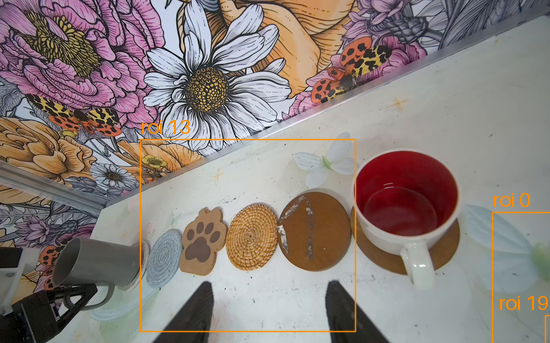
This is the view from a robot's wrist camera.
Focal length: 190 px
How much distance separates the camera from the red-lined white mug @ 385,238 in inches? 6.9 inches
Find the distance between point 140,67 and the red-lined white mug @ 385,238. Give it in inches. 17.6 inches
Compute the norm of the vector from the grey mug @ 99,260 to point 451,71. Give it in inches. 26.8 inches
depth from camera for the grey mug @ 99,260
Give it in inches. 13.7 inches
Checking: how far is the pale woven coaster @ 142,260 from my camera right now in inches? 16.8 inches
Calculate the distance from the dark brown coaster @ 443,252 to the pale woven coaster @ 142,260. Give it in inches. 21.4 inches
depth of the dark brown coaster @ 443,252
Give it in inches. 8.2 inches
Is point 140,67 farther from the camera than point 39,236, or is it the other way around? point 39,236
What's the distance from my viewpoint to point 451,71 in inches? 12.6 inches
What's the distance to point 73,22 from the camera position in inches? 11.6 inches
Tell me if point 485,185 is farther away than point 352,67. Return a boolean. false
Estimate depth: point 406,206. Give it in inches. 9.5 inches
